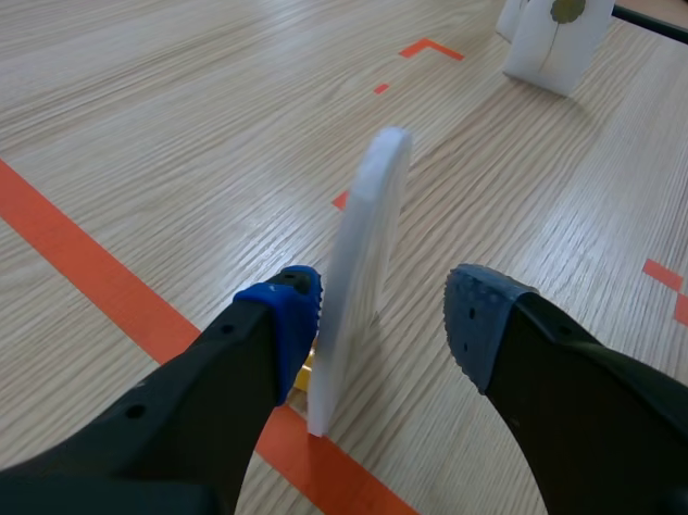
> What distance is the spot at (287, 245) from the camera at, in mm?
207
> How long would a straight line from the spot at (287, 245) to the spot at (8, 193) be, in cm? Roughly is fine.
14
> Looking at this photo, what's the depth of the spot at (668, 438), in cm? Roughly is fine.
7
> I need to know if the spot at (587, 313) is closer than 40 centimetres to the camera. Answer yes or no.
yes
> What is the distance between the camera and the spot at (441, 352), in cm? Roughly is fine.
18
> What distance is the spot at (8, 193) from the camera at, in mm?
206
